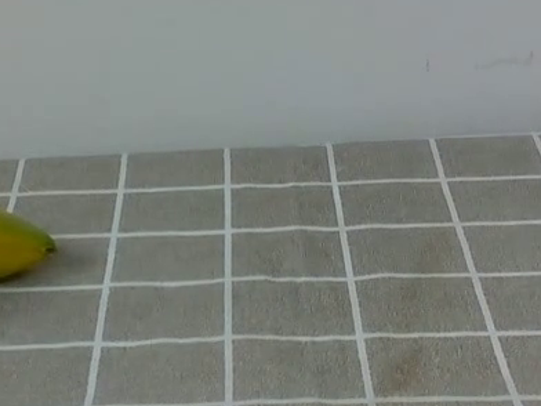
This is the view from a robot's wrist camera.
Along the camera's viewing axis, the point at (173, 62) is 572 mm out.
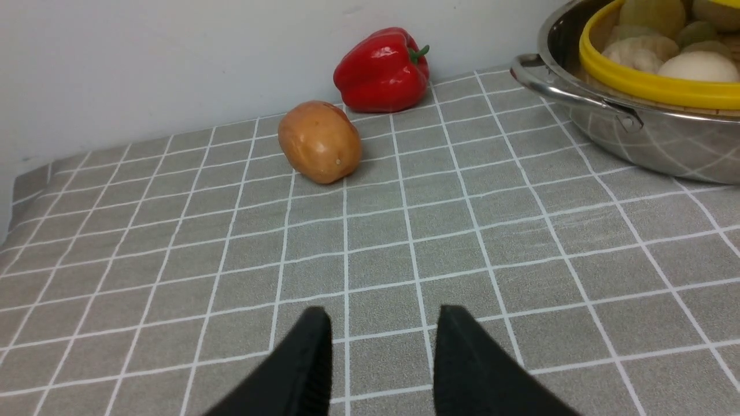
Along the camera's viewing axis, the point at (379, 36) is 472 mm out.
